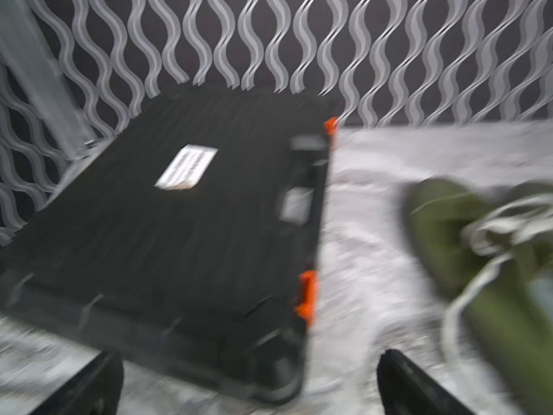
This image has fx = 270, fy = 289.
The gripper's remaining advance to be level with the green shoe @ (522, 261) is 4 inches.
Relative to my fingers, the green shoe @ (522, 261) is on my right.
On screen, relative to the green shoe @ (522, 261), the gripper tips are lower.
